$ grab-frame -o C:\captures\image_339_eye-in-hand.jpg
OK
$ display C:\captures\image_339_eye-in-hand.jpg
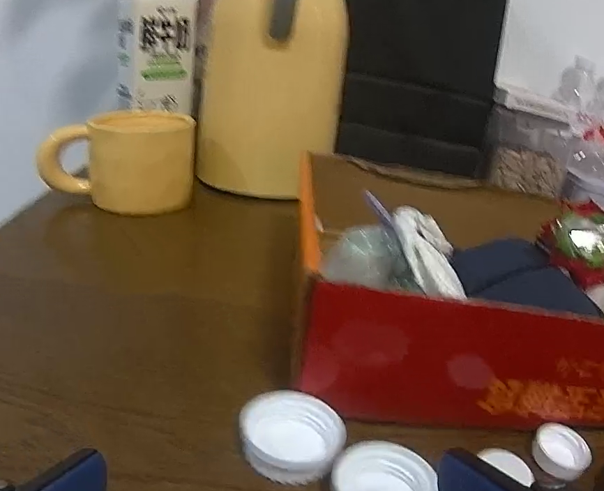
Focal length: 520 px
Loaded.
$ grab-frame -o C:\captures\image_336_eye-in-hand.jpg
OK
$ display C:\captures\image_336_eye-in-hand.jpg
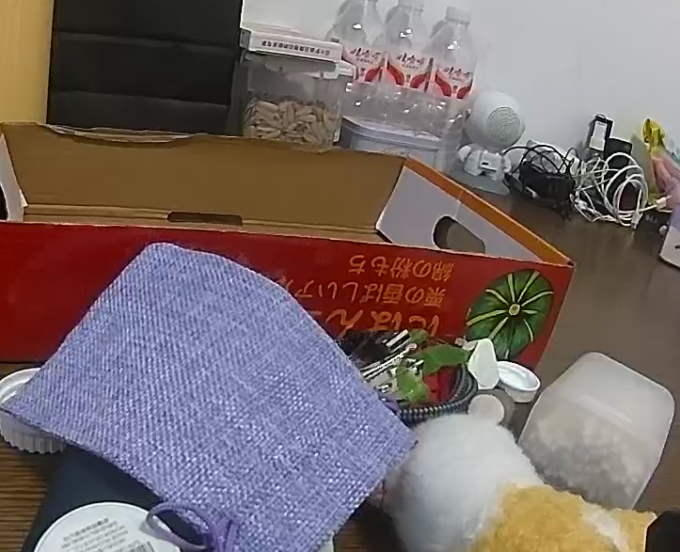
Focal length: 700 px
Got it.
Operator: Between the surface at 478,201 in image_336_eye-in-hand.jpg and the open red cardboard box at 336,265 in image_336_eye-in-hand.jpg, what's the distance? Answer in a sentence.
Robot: The surface at 478,201 in image_336_eye-in-hand.jpg and the open red cardboard box at 336,265 in image_336_eye-in-hand.jpg sit about 194 mm from each other.
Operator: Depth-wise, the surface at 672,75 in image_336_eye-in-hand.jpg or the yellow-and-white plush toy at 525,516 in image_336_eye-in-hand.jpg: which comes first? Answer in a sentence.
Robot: Weighing the surface at 672,75 in image_336_eye-in-hand.jpg against the yellow-and-white plush toy at 525,516 in image_336_eye-in-hand.jpg for camera distance, the nearer is the yellow-and-white plush toy at 525,516 in image_336_eye-in-hand.jpg.
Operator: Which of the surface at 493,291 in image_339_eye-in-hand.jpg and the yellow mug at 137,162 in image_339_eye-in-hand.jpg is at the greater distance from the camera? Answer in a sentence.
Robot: Comparing the surface at 493,291 in image_339_eye-in-hand.jpg with the yellow mug at 137,162 in image_339_eye-in-hand.jpg, the object at greater depth is the yellow mug at 137,162 in image_339_eye-in-hand.jpg.
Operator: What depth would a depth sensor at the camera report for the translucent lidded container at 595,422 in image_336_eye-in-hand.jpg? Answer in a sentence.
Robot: The distance from the camera to the translucent lidded container at 595,422 in image_336_eye-in-hand.jpg is 299 mm.
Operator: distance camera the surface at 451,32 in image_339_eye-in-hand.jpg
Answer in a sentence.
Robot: The z-distance from the camera to the surface at 451,32 in image_339_eye-in-hand.jpg is 581 mm.
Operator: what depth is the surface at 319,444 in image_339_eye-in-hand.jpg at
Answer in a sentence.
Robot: The surface at 319,444 in image_339_eye-in-hand.jpg appears at a camera distance of 197 mm.
